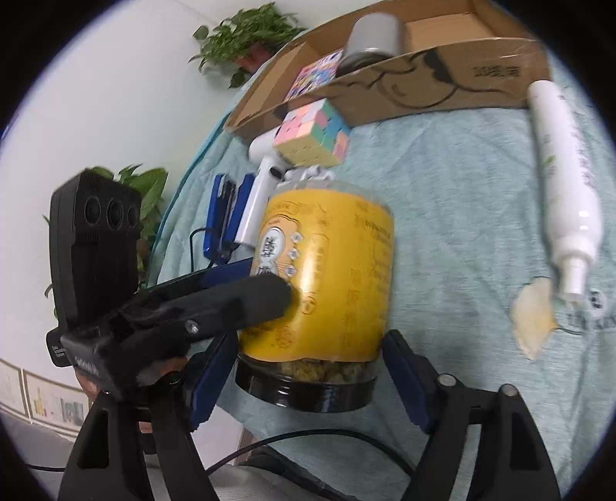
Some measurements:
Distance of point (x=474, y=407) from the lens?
2.2 in or so.
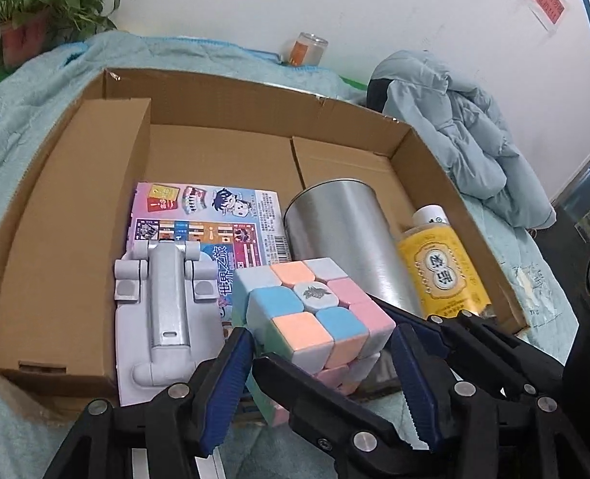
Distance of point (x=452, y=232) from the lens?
10.8 in or so.
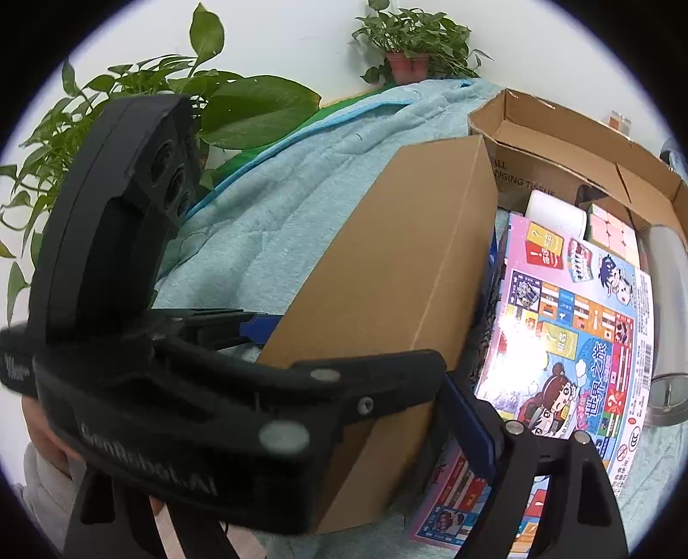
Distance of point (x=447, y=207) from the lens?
5.1 in or so.
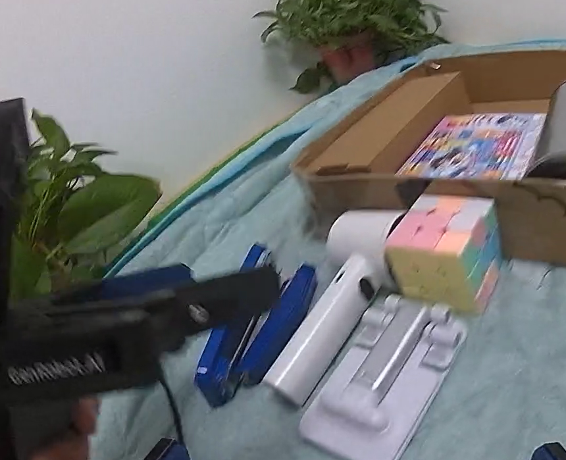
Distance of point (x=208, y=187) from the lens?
25.0 in or so.
